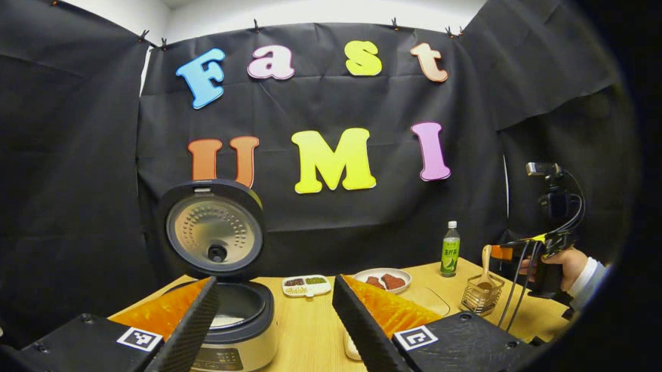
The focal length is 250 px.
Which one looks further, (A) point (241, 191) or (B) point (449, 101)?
(B) point (449, 101)

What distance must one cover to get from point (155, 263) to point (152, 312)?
118.1cm

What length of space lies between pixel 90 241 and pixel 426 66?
1970 mm

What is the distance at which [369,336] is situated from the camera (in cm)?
9.2

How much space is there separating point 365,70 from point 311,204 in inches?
33.76

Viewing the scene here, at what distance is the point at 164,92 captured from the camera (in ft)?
3.25

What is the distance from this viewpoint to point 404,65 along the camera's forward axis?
3.865 feet

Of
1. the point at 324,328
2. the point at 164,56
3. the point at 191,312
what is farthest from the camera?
the point at 164,56

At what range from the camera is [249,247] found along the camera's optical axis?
1.518ft

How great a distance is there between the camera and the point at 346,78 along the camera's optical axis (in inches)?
44.83

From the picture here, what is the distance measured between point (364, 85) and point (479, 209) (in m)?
0.96

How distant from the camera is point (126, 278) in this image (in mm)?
722

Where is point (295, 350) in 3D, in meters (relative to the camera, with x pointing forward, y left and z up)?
(0.408, 0.052, -0.409)

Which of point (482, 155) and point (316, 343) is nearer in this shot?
point (316, 343)

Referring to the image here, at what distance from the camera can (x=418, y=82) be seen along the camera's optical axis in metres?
1.17

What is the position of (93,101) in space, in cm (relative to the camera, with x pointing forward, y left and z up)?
(60.4, 102.4, 42.7)

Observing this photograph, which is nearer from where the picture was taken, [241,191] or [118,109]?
[241,191]

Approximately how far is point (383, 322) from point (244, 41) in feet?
4.93

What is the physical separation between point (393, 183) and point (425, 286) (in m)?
0.55

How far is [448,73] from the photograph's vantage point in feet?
3.89

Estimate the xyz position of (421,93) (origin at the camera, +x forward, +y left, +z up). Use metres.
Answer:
(1.166, -0.517, 0.549)

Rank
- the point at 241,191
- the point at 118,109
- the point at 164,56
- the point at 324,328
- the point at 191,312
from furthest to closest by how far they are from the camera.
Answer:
the point at 164,56 → the point at 118,109 → the point at 324,328 → the point at 241,191 → the point at 191,312

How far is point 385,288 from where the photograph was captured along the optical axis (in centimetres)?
70.9
